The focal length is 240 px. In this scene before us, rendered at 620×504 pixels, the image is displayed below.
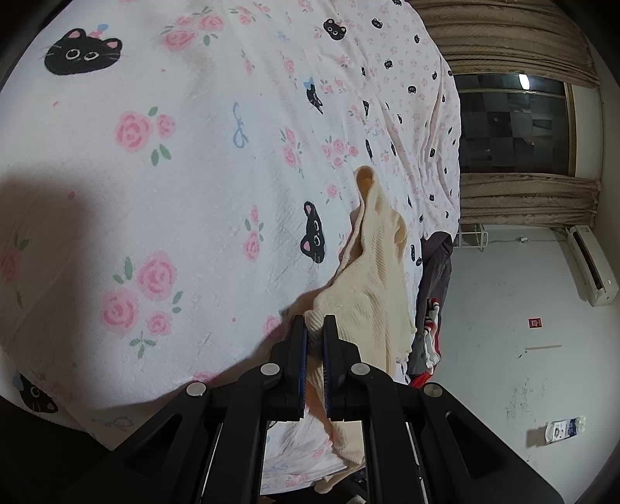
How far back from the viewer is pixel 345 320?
0.148 meters

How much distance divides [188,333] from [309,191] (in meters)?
0.096

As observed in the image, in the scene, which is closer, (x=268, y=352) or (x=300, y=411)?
(x=300, y=411)

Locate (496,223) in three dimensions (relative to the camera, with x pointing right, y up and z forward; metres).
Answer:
(1.791, 0.371, 1.771)

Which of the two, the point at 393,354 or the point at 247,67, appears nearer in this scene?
the point at 247,67

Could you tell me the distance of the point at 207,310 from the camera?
0.075m

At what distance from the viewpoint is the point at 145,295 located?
0.056 metres

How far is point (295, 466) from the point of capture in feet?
0.435

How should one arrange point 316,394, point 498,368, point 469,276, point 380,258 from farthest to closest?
point 469,276, point 498,368, point 380,258, point 316,394

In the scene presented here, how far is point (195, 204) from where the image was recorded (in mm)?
69

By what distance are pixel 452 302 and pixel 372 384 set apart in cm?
199.1

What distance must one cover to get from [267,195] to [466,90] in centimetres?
221.1

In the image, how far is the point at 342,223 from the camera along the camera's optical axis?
16.6 centimetres

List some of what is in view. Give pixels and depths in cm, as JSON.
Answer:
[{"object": "bed", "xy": [174, 194], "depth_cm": 6.2}, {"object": "cream garment", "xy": [372, 279], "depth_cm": 18.4}]

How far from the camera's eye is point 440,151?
71.4cm

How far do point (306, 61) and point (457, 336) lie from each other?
184.7cm

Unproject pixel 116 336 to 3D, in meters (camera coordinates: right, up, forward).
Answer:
(-0.055, -0.021, 0.048)

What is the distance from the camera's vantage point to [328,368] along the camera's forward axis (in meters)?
0.082
